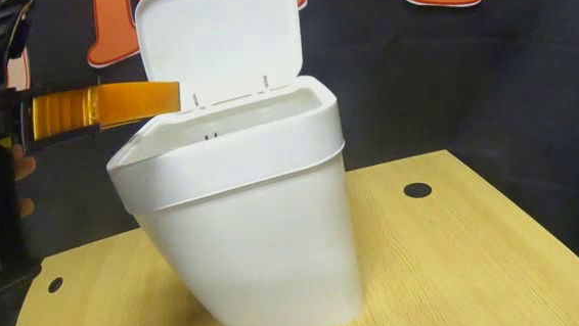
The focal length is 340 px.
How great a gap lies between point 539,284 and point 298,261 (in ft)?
1.065

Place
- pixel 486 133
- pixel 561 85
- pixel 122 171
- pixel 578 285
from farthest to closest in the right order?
1. pixel 486 133
2. pixel 561 85
3. pixel 578 285
4. pixel 122 171

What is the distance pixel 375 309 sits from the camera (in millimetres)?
361

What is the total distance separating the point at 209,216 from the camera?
0.260 m

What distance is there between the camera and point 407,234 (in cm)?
47.5

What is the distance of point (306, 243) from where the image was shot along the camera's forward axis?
0.945ft

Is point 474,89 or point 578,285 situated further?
point 474,89

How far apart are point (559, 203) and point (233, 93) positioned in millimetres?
734

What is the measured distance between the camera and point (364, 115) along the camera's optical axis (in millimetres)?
590

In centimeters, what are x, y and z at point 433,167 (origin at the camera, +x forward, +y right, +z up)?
(64.4, 30.0, -0.5)

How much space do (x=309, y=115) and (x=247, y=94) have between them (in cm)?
19.9

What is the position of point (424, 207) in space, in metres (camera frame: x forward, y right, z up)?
(0.525, 0.230, -0.086)

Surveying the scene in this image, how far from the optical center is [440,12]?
18.61 inches

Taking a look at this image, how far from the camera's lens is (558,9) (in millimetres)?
418

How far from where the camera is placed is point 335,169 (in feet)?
0.886

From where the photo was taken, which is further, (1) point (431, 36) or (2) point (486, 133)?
(2) point (486, 133)

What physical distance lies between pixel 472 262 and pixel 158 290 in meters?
0.507

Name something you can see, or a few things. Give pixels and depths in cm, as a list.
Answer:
- bin (268, 227): 27.4 cm
